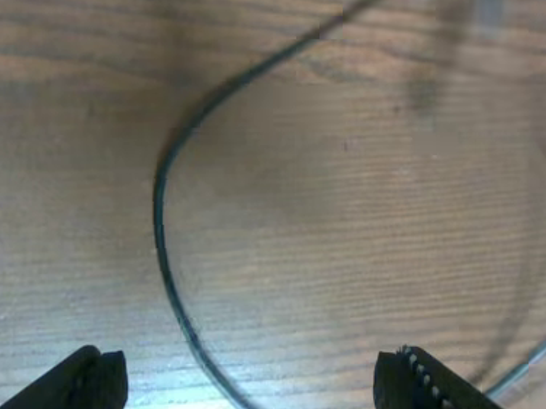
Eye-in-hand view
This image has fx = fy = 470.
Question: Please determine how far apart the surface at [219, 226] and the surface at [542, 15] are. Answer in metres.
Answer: Around 0.249 metres, point to point.

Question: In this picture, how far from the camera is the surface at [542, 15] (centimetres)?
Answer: It's 30.8 centimetres away.

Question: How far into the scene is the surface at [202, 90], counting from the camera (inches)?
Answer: Approximately 9.7 inches.

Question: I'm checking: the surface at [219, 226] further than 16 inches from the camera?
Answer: no

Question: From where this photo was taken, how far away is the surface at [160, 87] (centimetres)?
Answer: It's roughly 24.1 centimetres from the lens.

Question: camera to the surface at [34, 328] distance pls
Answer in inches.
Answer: I'd estimate 8.4 inches.

